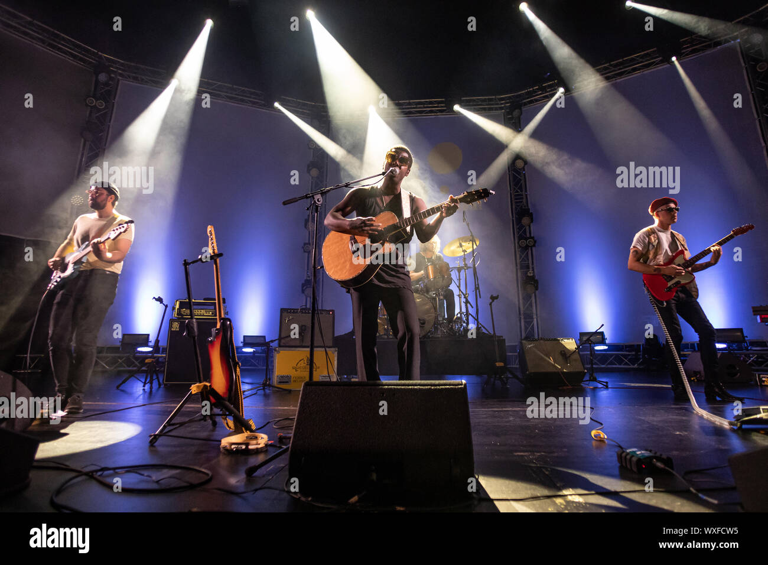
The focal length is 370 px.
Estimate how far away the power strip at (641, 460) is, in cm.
186.7
